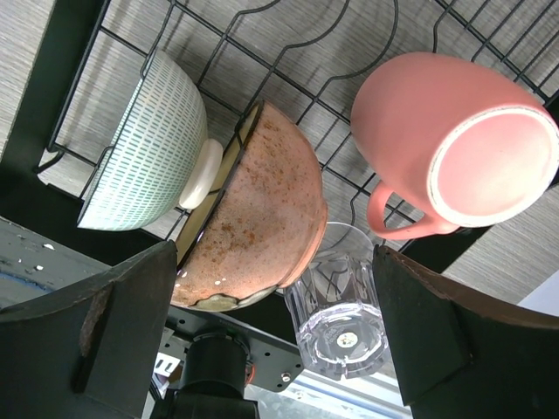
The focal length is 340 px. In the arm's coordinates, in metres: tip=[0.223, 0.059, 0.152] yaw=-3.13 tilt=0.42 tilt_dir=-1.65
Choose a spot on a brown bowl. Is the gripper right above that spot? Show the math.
Brown bowl: at (251, 239)
Where the gripper would land: (273, 224)
Gap right in the picture ~ -0.011 m
Gap up in the picture ~ -0.006 m
Picture right, in the arm's axes = (cos(yaw), sin(yaw)) = (cos(-3.13), sin(-3.13)) = (-1.000, -0.012)
Picture up, in the arm's axes = (-sin(yaw), cos(yaw)) = (0.012, -1.000)
Move = gap right * picture right + gap up * picture up = -0.011 * (-1.000, -0.012) + (-0.006) * (0.012, -1.000) = (0.011, 0.006) m
New position = tip + move = (0.223, 0.059) + (0.011, 0.006) = (0.234, 0.065) m
Length of the move = sqrt(0.011**2 + 0.006**2) = 0.013 m
Lined up (within 0.02 m)? 0.013 < 0.02, so yes
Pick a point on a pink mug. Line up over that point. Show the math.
Pink mug: at (455, 139)
Where the gripper would land: (273, 224)
Gap right in the picture ~ 0.081 m
Gap up in the picture ~ 0.044 m
Picture right, in the arm's axes = (cos(yaw), sin(yaw)) = (cos(-3.13), sin(-3.13)) = (-1.000, -0.012)
Picture up, in the arm's axes = (-sin(yaw), cos(yaw)) = (0.012, -1.000)
Move = gap right * picture right + gap up * picture up = 0.081 * (-1.000, -0.012) + 0.044 * (0.012, -1.000) = (-0.080, -0.045) m
New position = tip + move = (0.223, 0.059) + (-0.080, -0.045) = (0.143, 0.014) m
Length of the move = sqrt((-0.080)**2 + (-0.045)**2) = 0.092 m
Lined up before moving (within 0.02 m)? 0.092 >= 0.02, so no
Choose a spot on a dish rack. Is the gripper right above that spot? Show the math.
Dish rack: at (509, 37)
Where the gripper would land: (273, 224)
Gap right in the picture ~ 0.161 m
Gap up in the picture ~ 0.087 m
Picture right, in the arm's axes = (cos(yaw), sin(yaw)) = (cos(-3.13), sin(-3.13)) = (-1.000, -0.012)
Picture up, in the arm's axes = (-sin(yaw), cos(yaw)) = (0.012, -1.000)
Move = gap right * picture right + gap up * picture up = 0.161 * (-1.000, -0.012) + 0.087 * (0.012, -1.000) = (-0.160, -0.089) m
New position = tip + move = (0.223, 0.059) + (-0.160, -0.089) = (0.063, -0.030) m
Length of the move = sqrt((-0.160)**2 + (-0.089)**2) = 0.183 m
Lined up (within 0.02 m)? 0.183 >= 0.02, so no
